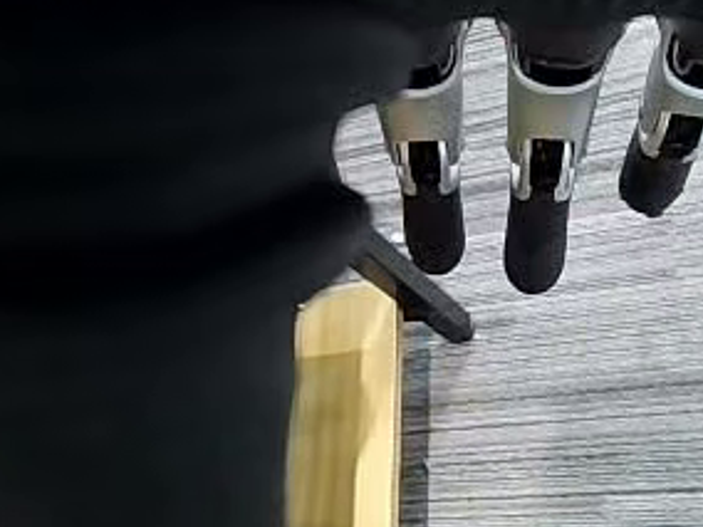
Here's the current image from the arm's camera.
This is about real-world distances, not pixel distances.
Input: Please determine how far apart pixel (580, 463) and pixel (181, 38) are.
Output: about 55.2 cm
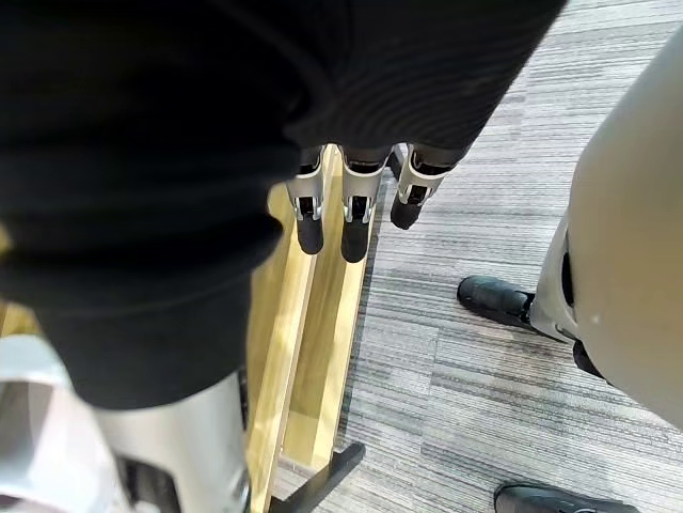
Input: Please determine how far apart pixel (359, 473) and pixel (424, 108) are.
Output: about 63.8 cm
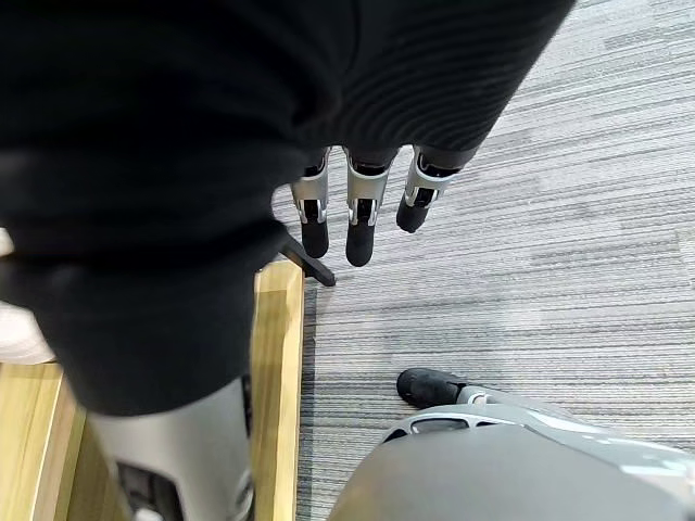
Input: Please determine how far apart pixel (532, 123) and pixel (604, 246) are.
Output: about 25.6 cm
